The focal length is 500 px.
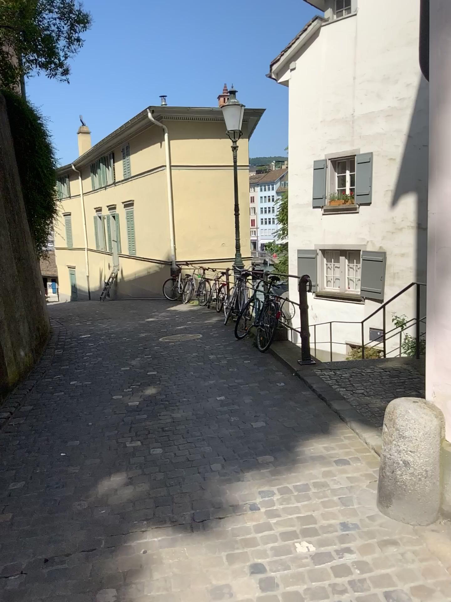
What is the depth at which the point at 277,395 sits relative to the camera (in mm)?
4484

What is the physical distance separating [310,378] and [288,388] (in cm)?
29

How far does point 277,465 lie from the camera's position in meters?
3.05

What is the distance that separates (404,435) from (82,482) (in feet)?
6.27

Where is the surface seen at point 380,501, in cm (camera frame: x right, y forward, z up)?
(76, 248, -99)

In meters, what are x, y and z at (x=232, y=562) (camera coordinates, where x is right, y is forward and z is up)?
(0.03, 2.16, -1.13)

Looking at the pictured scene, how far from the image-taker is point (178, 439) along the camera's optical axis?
361 cm

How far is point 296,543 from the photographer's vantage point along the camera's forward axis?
7.45ft

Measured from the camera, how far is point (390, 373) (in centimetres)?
455

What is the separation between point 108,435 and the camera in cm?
381

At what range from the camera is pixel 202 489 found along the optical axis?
2.83 meters

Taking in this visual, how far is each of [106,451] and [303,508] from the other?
1547 mm

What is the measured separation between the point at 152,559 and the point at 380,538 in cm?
103

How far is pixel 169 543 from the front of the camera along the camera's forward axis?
2346 millimetres

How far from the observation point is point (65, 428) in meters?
4.05

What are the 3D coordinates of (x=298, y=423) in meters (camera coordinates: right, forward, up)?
(0.53, 3.73, -0.92)
